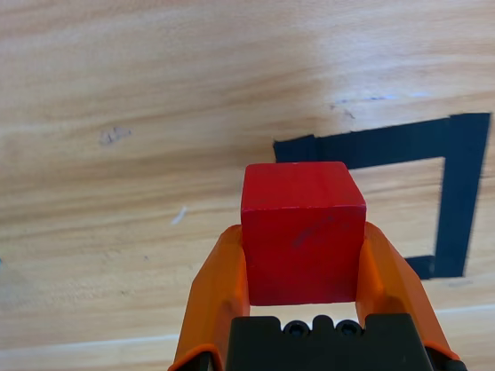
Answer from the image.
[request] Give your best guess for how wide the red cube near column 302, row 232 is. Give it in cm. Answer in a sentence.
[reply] The real-world width of the red cube near column 302, row 232 is close to 3.9 centimeters.
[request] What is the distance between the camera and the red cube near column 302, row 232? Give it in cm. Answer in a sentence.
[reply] The estimated depth of the red cube near column 302, row 232 from the camera is 11.2 centimeters.
